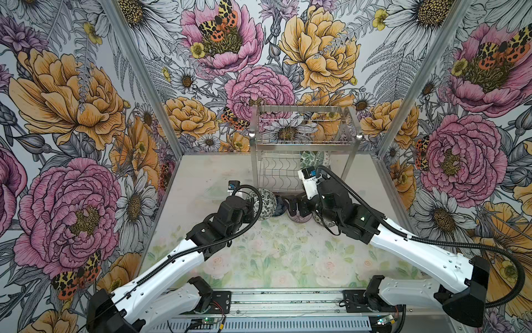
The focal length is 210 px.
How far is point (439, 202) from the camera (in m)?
0.850
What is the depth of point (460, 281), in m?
0.403
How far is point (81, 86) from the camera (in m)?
0.614
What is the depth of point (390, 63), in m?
0.893
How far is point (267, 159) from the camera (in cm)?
114.9
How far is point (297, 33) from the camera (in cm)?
80.9
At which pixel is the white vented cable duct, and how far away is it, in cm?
(348, 324), 71.9 cm
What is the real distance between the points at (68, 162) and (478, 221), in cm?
126.2
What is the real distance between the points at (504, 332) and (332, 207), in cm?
66.2
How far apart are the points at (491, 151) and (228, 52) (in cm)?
97.6
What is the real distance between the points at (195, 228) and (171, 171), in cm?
75.2
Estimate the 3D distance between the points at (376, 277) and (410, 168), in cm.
59.3
